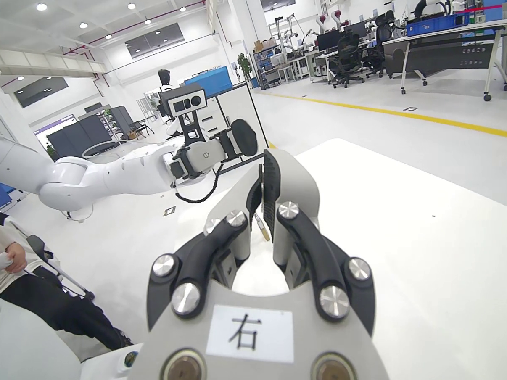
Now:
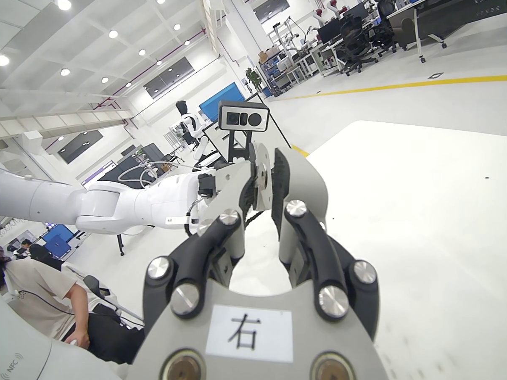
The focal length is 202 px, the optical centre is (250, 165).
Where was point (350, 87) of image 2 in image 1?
[334, 99]
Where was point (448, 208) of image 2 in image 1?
[401, 233]
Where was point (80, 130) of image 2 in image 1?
[44, 73]
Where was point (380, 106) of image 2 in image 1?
[355, 125]
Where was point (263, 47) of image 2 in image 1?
[261, 37]
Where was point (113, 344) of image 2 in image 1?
[53, 309]
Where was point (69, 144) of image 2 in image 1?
[28, 86]
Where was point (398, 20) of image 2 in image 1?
[391, 49]
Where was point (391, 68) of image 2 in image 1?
[374, 91]
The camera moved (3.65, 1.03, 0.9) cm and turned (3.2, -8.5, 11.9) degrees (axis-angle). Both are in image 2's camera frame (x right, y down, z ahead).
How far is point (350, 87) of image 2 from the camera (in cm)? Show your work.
Same point in image 1: (334, 99)
Lens distortion: small
Corrected for the turn = (334, 99) rotated by (-3.2, 8.5, -11.9) degrees = (354, 87)
Parallax in x = 354 - 350 = 4 px, too small to triangulate
Depth by eye: about 340.0 cm
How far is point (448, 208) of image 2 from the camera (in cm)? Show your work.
Same point in image 1: (401, 233)
Lens distortion: too large to triangulate
Depth by eye: about 26.7 cm
